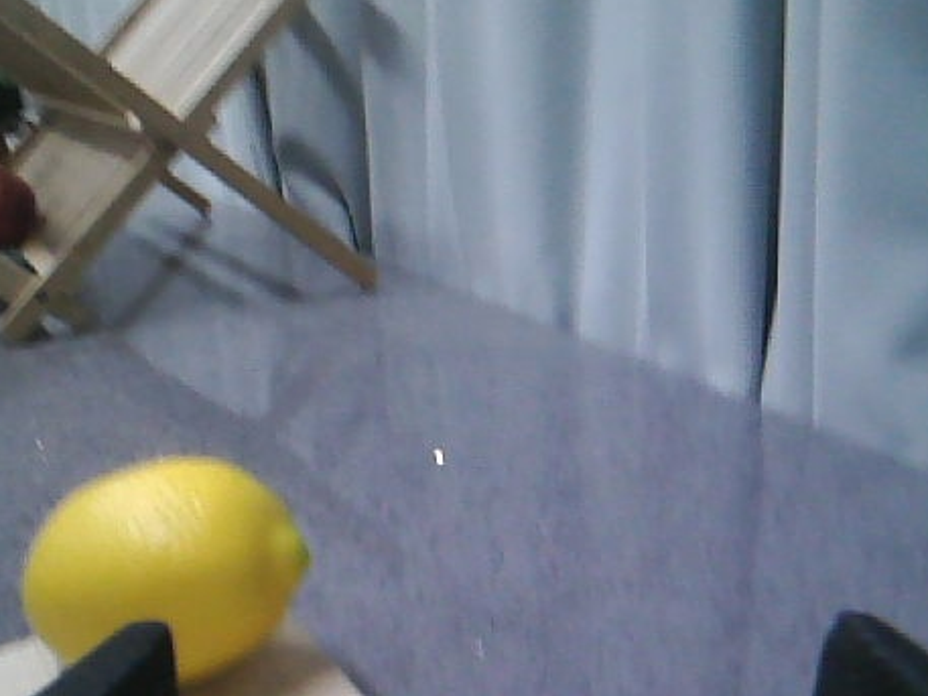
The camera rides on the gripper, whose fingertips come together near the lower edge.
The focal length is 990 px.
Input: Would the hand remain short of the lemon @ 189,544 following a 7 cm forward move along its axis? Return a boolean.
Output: True
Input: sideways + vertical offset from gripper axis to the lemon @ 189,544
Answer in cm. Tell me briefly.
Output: The gripper should go 9.0 cm left and 6.3 cm down.
